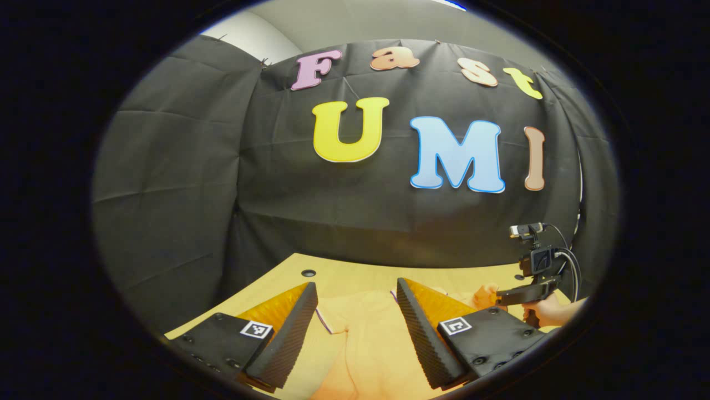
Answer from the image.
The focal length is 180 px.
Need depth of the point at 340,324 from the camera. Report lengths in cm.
37 centimeters
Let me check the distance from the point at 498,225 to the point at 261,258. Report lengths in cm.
124 centimeters
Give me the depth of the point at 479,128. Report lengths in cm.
55 centimeters
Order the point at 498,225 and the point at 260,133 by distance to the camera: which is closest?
the point at 498,225
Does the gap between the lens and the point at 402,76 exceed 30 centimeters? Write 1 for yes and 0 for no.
1
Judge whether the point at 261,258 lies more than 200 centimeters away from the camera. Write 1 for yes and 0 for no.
0
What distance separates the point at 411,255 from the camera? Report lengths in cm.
69 centimeters
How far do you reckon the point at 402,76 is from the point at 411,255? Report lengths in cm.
97 centimeters
